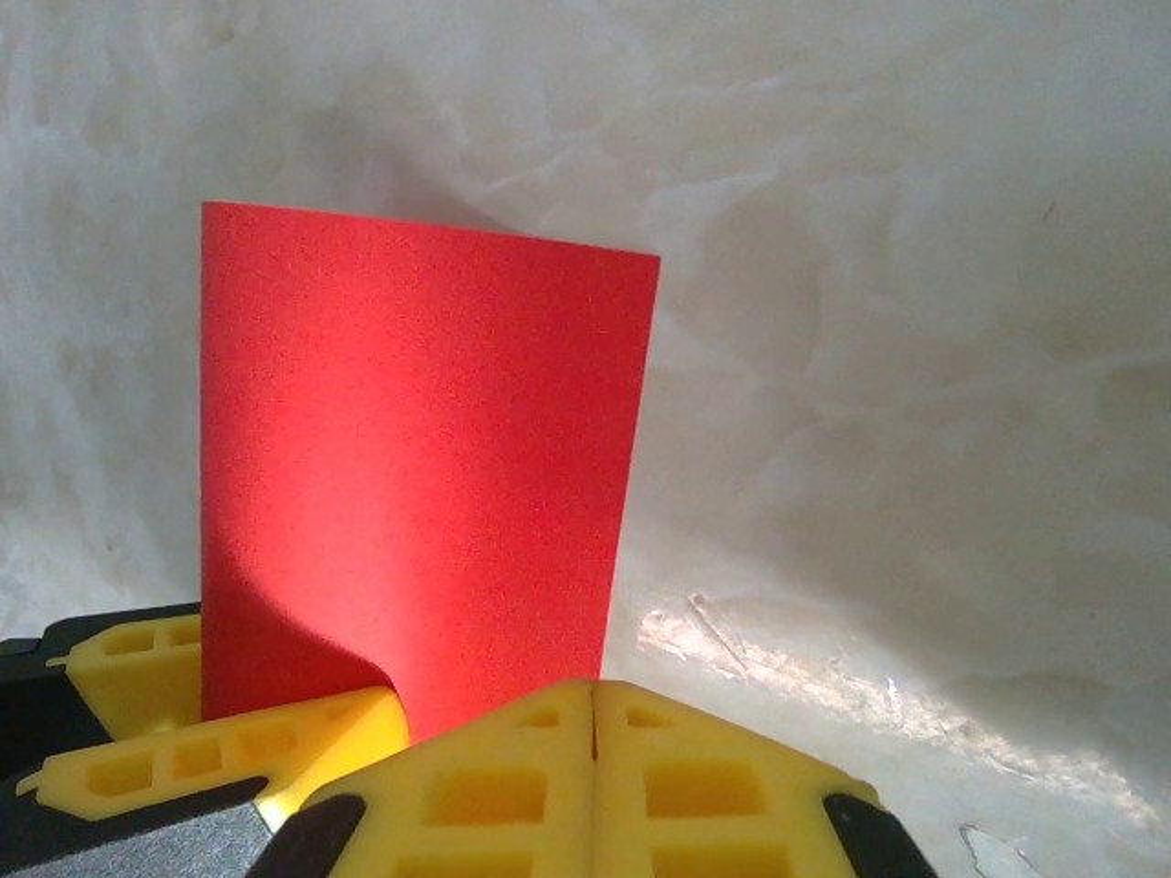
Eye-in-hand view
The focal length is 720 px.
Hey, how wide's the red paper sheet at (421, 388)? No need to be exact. 78 millimetres.
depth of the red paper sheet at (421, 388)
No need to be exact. 120 millimetres.
